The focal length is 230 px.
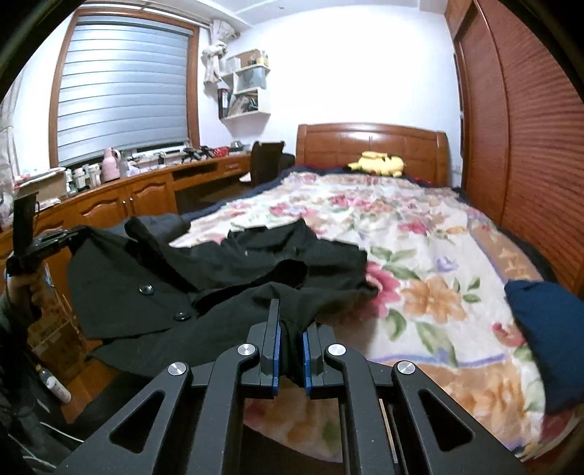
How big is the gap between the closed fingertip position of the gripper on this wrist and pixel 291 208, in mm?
964

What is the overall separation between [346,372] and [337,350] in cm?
1.1

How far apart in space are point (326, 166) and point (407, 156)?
28.82 inches

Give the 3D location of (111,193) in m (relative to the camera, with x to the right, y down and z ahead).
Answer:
(-1.020, -0.368, 1.056)

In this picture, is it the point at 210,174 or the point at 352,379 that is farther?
the point at 210,174

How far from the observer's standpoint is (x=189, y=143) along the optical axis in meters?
2.007

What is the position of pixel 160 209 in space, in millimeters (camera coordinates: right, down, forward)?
(-862, -322, 1420)

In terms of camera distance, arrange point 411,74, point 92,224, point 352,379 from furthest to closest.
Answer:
point 411,74, point 92,224, point 352,379

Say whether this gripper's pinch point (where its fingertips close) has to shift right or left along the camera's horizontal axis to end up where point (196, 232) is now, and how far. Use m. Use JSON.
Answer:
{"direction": "left", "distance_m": 0.335}

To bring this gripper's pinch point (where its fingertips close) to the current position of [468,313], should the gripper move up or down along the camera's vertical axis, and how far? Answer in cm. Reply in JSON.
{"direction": "down", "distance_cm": 6.7}

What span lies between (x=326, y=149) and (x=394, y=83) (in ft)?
3.040

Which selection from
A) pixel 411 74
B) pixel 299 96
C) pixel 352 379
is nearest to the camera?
pixel 352 379

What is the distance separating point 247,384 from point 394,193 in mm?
1469

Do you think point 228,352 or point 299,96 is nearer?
point 228,352

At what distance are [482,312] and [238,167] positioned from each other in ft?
7.102

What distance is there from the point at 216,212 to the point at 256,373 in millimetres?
1092

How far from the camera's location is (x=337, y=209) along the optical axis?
101.2 cm

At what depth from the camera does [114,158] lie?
1.207m

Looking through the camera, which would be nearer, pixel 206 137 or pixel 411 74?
pixel 411 74

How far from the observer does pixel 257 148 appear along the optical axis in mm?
1566

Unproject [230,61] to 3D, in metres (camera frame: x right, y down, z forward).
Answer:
(-0.647, -2.186, 1.918)

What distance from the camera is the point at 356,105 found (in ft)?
5.815

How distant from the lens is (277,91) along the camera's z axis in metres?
2.008

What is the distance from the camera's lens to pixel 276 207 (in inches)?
42.57

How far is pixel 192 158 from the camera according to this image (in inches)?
70.90

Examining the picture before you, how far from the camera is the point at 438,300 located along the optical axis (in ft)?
1.290

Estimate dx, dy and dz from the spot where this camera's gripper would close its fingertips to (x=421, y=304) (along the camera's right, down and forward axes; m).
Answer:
(0.244, 0.051, 0.255)
